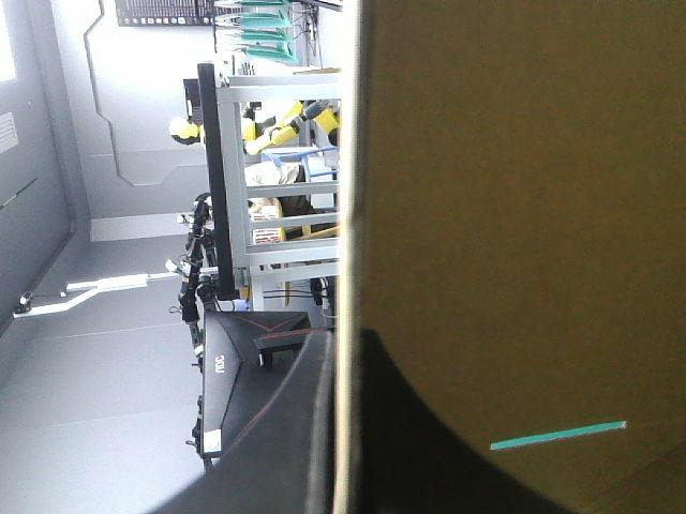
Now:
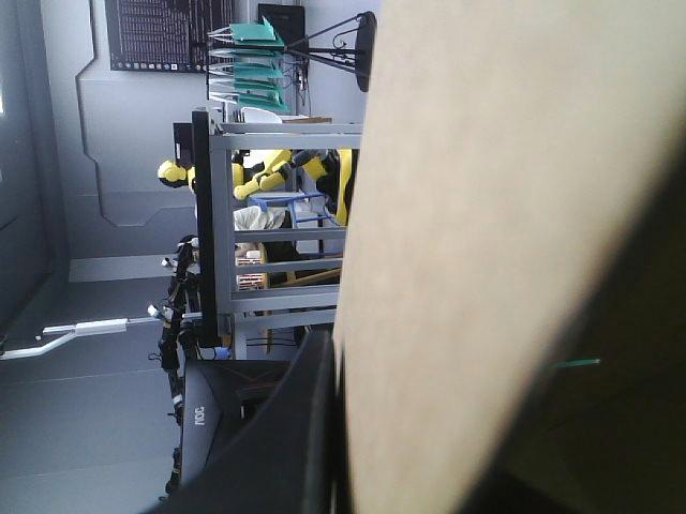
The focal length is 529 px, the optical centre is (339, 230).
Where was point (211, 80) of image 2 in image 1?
[218, 32]
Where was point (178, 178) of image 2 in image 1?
[190, 135]
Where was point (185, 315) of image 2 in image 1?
[203, 269]
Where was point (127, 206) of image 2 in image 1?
[142, 165]
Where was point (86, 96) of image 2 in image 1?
[95, 55]
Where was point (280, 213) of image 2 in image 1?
[294, 168]
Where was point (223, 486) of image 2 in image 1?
on the gripper
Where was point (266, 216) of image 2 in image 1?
[280, 171]
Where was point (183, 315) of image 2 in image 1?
[201, 269]
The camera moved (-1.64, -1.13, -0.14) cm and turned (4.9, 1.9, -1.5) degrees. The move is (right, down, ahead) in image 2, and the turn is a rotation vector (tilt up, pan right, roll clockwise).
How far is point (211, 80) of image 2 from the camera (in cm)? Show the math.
Same point in image 1: (218, 32)
Lens distortion: small
With the camera's turn undone = (218, 32) rotated by (-4.9, -1.9, 1.5) degrees = (208, 78)
Parallax in x = 208 - 211 = -3 px, too small to triangulate
Depth ≈ 327.9 cm
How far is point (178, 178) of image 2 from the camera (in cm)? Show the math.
Same point in image 1: (190, 135)
Lens distortion: small
With the camera's turn undone = (190, 135) rotated by (-4.9, -1.9, 1.5) degrees = (175, 176)
Parallax in x = 175 - 178 = -3 px, too small to triangulate
Depth ≈ 337.2 cm
